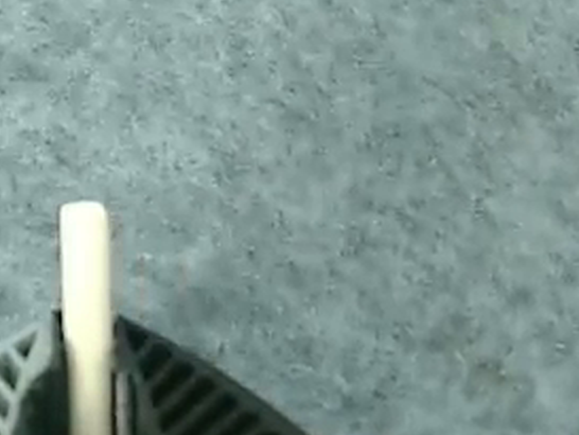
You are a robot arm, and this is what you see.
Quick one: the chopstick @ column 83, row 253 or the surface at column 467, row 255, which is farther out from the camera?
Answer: the surface at column 467, row 255
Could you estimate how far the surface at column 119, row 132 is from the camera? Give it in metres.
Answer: 0.212 metres
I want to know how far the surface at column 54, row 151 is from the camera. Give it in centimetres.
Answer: 20.7 centimetres
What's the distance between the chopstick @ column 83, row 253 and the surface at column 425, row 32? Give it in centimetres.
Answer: 14.2 centimetres
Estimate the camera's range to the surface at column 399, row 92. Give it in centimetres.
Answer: 24.0 centimetres
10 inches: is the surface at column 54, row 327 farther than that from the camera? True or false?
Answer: false
